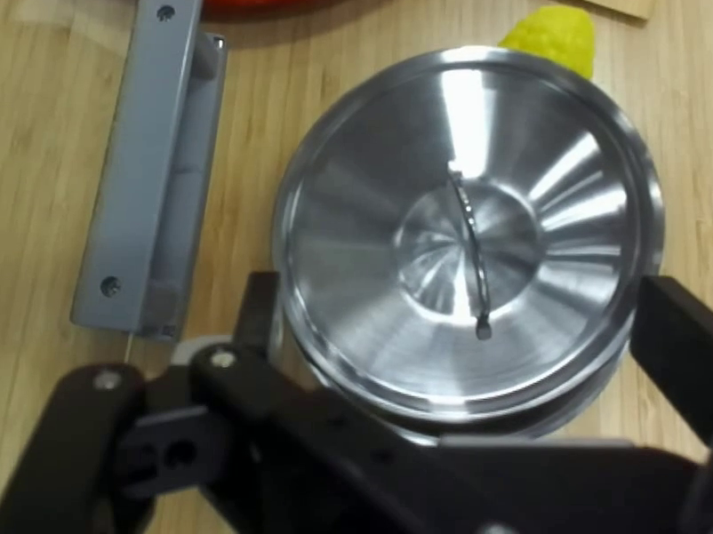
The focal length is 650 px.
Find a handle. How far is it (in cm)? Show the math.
Pixel: (453, 172)
Edge pixels: (457, 169), (487, 338)
Span in the image = sqrt((487 - 457)**2 + (338 - 169)**2) = 172 px
Physical span ~ 5.3 cm
Distance = focal length * physical span / span in the image = 650 * 5.3 / 172 = 20.0 cm
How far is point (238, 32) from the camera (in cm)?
30.6
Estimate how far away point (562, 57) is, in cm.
19.4
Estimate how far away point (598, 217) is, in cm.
19.8
